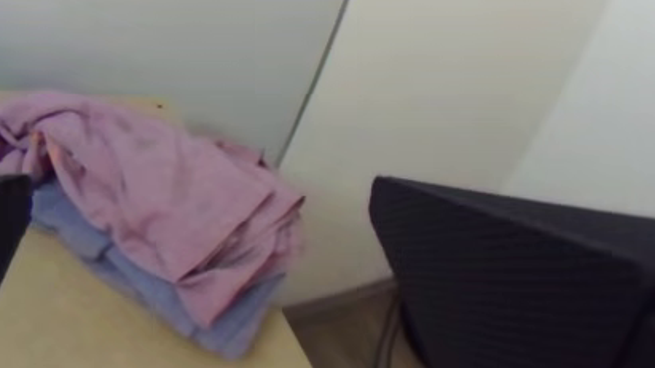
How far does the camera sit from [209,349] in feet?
1.26

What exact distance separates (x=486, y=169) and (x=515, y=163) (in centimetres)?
17.9

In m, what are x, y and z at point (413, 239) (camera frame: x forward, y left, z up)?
(0.099, -0.016, -0.010)

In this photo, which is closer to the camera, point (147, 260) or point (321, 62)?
point (147, 260)

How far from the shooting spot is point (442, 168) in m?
1.35

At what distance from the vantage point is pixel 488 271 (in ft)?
0.26

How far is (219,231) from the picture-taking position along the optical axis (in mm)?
385

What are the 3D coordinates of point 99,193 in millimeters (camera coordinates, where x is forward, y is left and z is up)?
(384, 167, -11)

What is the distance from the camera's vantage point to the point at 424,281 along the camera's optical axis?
96 millimetres

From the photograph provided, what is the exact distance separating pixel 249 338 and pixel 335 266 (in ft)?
3.36

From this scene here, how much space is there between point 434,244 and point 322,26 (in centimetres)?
75.3

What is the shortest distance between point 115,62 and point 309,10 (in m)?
0.29

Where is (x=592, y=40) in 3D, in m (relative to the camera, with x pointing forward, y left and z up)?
(1.404, -0.773, 0.353)

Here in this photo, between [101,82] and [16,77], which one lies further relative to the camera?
[101,82]

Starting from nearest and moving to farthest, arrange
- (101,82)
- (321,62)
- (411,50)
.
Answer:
(101,82), (321,62), (411,50)

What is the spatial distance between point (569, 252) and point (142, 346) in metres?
0.38

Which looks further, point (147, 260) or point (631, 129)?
point (631, 129)

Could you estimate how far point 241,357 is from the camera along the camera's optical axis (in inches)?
16.35

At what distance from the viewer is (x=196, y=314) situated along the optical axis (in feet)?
1.22

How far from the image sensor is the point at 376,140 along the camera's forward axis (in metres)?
1.09

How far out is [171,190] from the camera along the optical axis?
0.39m

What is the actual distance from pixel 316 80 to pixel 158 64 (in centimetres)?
28.2

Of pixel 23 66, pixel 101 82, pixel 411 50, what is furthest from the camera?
pixel 411 50
